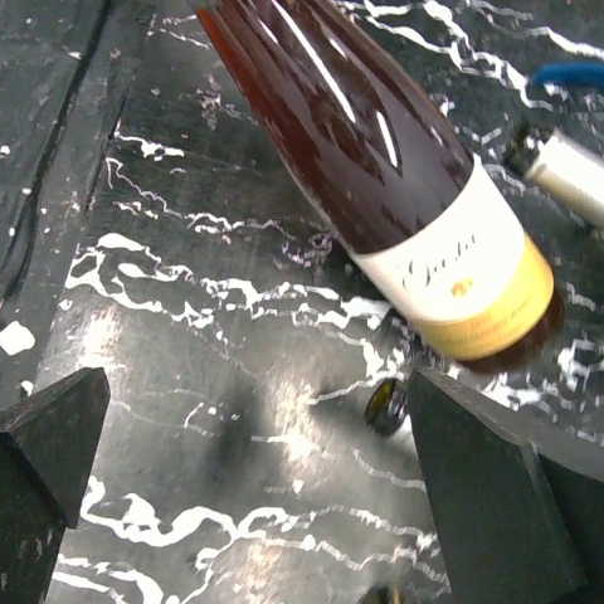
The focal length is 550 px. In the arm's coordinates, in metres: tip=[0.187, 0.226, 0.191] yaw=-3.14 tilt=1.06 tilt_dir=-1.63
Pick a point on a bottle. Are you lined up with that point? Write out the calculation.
Bottle: pixel (385, 170)
Spot straight below the gripper: (220, 393)
Error right in the picture ≈ 0.060 m
Error up in the picture ≈ 0.088 m
Picture right, in the arm's axes = (cos(yaw), sin(yaw)) = (cos(-3.14), sin(-3.14)) = (-1.000, -0.002)
Picture up, in the arm's axes = (-sin(yaw), cos(yaw)) = (0.002, -1.000)
Move = error right · picture right + error up · picture up = 0.060 · (-1.000, -0.002) + 0.088 · (0.002, -1.000) = (-0.060, -0.088) m
New position = tip + move = (0.187, 0.226) + (-0.060, -0.088) = (0.127, 0.138) m
Distance to move = √((-0.060)² + (-0.088)²) = 0.107 m
Lined up (within 0.02 m)? 0.107 ≥ 0.02, so no
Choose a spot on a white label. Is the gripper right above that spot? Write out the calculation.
White label: pixel (467, 248)
Spot straight below the gripper: (220, 393)
Error right in the picture ≈ 0.099 m
Error up in the picture ≈ 0.059 m
Picture right, in the arm's axes = (cos(yaw), sin(yaw)) = (cos(-3.14), sin(-3.14)) = (-1.000, -0.002)
Picture up, in the arm's axes = (-sin(yaw), cos(yaw)) = (0.002, -1.000)
Move = error right · picture right + error up · picture up = 0.099 · (-1.000, -0.002) + 0.059 · (0.002, -1.000) = (-0.099, -0.059) m
New position = tip + move = (0.187, 0.226) + (-0.099, -0.059) = (0.088, 0.167) m
Distance to move = √((-0.099)² + (-0.059)²) = 0.115 m
Lined up (within 0.02 m)? 0.115 ≥ 0.02, so no
